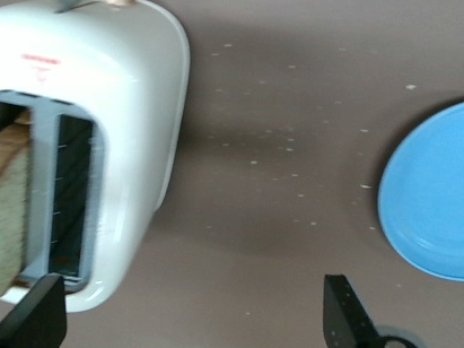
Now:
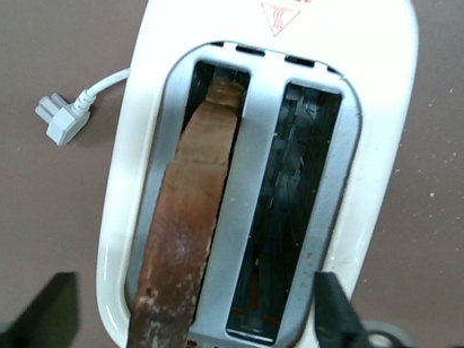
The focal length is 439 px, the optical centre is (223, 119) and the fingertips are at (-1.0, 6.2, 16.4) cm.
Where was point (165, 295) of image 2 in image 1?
out of view
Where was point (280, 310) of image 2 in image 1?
[81, 259]
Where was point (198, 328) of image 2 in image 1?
[26, 274]
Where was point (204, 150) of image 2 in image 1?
out of view
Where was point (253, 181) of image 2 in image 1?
[47, 178]
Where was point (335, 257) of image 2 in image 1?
[104, 227]
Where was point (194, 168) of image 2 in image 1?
out of view
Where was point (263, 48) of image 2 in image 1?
[35, 94]
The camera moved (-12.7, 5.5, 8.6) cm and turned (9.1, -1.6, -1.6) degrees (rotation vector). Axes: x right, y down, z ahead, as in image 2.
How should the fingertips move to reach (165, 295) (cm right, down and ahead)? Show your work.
In image 1: out of view, so can't triangulate
Depth by eye ≈ 12.9 cm
Right of the camera = (x − centre x) × depth / focal length = (165 − 223) × 12.9 / 439 = -1.7 cm
Down from the camera = (y − centre y) × depth / focal length = (295 − 119) × 12.9 / 439 = 5.2 cm
Offset = (right, down, depth) − fingertips = (-1.7, 5.2, 12.9) − (-1.0, 6.2, 16.4) = (-0.7, -1.0, -3.5) cm
Would closing now pinch that exact spot? maybe
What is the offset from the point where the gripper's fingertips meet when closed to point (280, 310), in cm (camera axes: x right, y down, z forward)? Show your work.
In image 1: (81, 259)
Lens distortion: small
Corrected for the turn = (81, 259) rotated by (-9.1, 1.6, 1.6) degrees = (81, 335)
Disparity in x = 81 − 280 = -199 px
Pixels from centre = 81 − 223 = -142 px
Depth = (focal length × move right − pixels from centre × move ahead) / disparity = (439 × (-12.7) − (-142) × 8.6) / (-199) = (-5575.3 − (-1221.2)) / (-199) = -4354.1 / (-199) = 21.9 cm
Right of the camera = (x − centre x) × depth / focal length = (280 − 223) × 21.9 / 439 = 2.8 cm
Down from the camera = (y − centre y) × depth / focal length = (310 − 119) × 21.9 / 439 = 9.5 cm
Offset = (right, down, depth) − fingertips = (2.8, 9.5, 21.9) − (-1.0, 6.2, 16.4) = (3.8, 3.3, 5.5) cm
Would closing now pinch that exact spot? no
